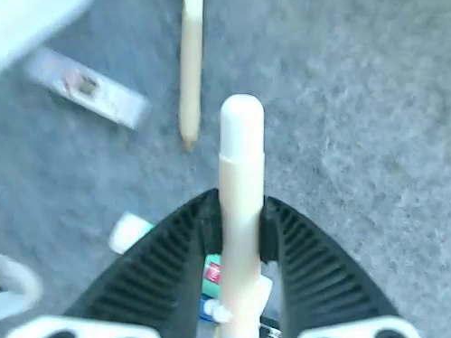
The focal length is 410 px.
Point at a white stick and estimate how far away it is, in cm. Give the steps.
Position in the image: (242, 112)
Edges: (222, 219), (258, 219)
Apparent span = 258 - 222 = 36 px
Real span ~ 1.0 cm
Depth = focal length * real span / apparent span = 410 * 1.0 / 36 = 11.4 cm
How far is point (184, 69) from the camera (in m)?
0.224
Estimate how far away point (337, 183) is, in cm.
22.4
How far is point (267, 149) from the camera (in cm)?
22.6
